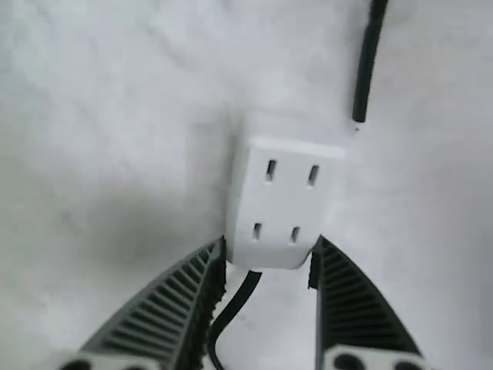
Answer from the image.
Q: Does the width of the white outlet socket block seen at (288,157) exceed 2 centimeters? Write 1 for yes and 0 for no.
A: 1
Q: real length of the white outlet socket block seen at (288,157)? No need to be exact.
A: 5 centimeters
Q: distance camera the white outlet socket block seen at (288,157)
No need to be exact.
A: 10 centimeters
